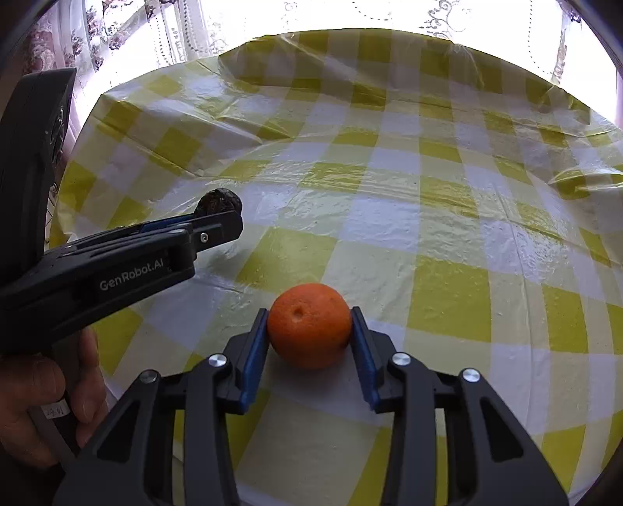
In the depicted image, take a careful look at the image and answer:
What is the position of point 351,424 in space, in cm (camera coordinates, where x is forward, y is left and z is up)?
(9.3, -2.0, -8.1)

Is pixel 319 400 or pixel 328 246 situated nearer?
pixel 319 400

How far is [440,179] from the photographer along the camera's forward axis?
0.698ft

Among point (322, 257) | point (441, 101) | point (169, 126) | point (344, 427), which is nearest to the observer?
point (344, 427)

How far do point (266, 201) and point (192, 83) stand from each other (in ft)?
1.042

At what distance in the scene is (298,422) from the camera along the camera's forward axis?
97 millimetres

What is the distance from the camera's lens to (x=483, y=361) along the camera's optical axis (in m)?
0.099

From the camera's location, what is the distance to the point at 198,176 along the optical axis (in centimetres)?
27.2

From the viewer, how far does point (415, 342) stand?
0.116 meters

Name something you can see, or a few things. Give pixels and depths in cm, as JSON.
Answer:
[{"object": "orange", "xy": [309, 325], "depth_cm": 9.7}]

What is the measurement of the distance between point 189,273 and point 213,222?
5.8 centimetres

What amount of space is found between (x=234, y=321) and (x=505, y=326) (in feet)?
0.559

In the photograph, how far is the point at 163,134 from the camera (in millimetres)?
251

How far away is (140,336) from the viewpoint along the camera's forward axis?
13.6 cm

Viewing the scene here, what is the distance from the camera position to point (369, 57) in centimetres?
30.1

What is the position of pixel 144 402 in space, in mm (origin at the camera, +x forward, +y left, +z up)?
(51, 52, -45)

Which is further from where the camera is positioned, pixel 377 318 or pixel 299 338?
pixel 377 318

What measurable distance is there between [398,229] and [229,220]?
120 mm
